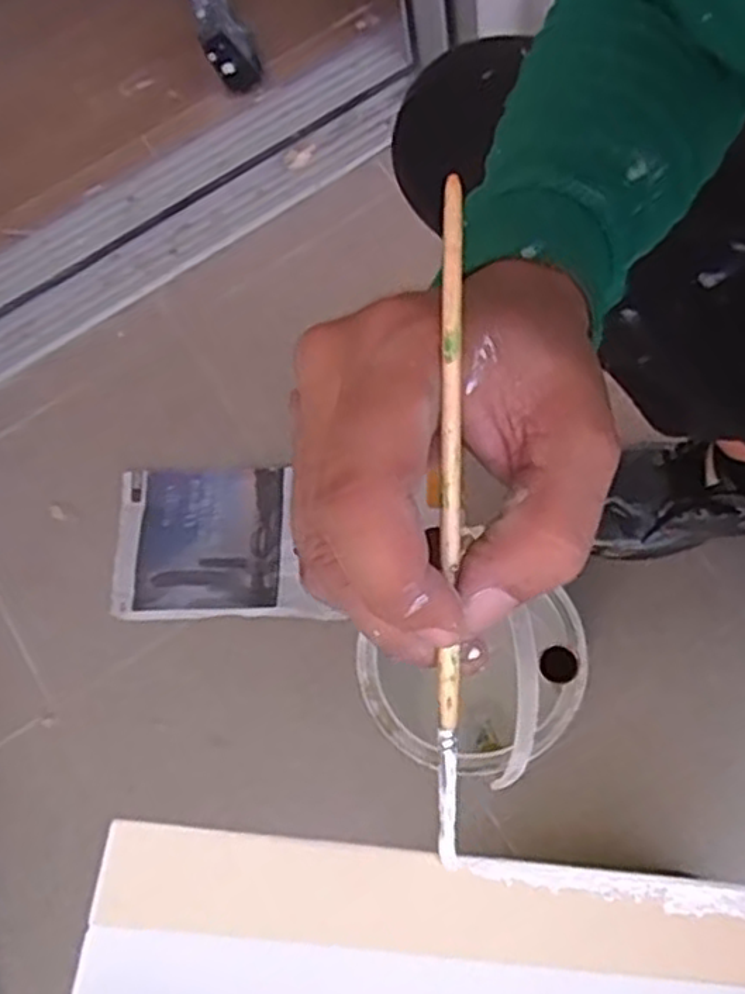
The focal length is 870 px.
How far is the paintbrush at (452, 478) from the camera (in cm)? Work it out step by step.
Opposite edges: (452, 172), (447, 867)
True span across the line of sight ≈ 17.4 cm
Span in pixels = √((452 − 447)² + (867 − 172)²) = 695 px
Distance = focal length × true span ÷ span in pixels = 870 × 17.4 ÷ 695 = 21.8 cm
